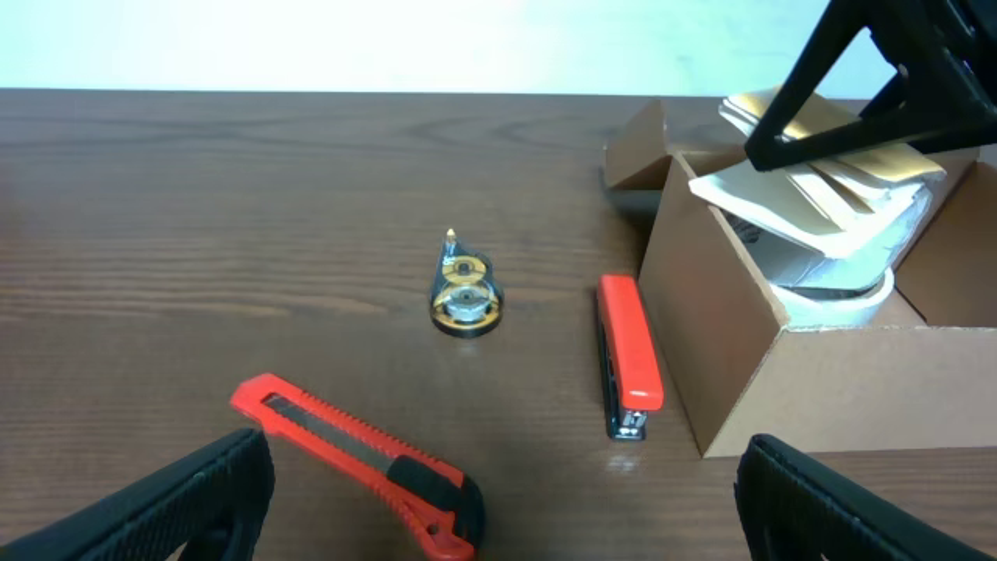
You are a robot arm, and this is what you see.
1. Which way would a fan aimed from the stapler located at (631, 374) at the red cutter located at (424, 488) push the air, right or left as seen by the camera?
(1) left (2) right
1
2. If the red cutter rolls and bumps the stapler, does the stapler get pushed left or right as the camera sees it?
(1) left (2) right
2
3. After mirroring the image left-to-right, which would appear higher, the stapler or the red cutter?
(1) the stapler (2) the red cutter
1
